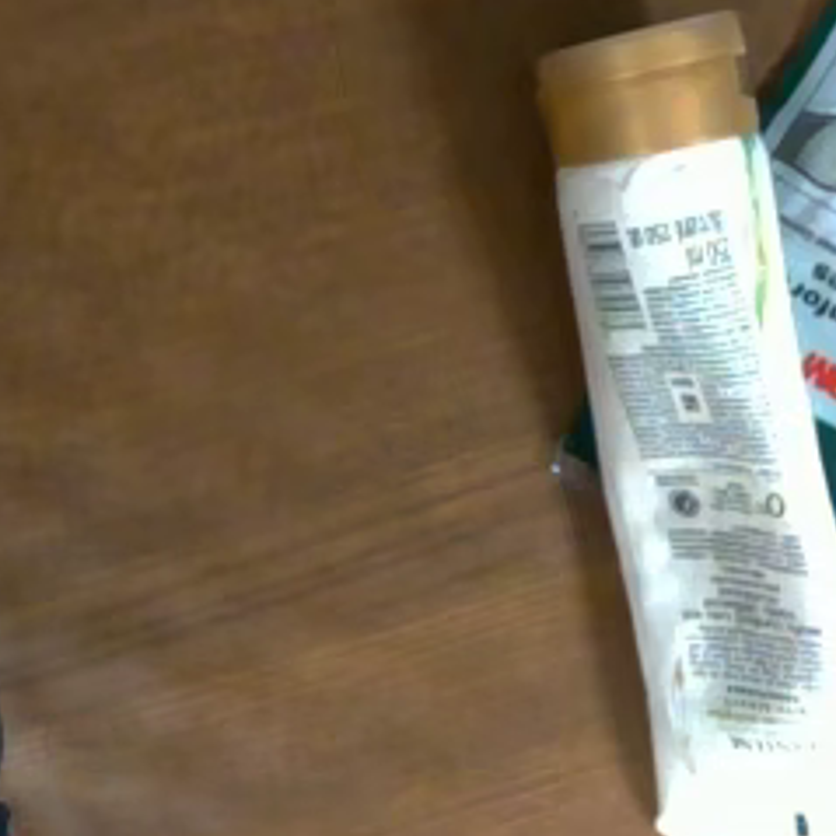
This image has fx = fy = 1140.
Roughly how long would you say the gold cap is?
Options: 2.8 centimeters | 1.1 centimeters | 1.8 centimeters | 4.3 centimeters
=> 4.3 centimeters
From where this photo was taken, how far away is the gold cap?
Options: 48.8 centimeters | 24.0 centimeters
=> 24.0 centimeters
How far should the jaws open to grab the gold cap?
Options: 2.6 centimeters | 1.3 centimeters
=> 2.6 centimeters
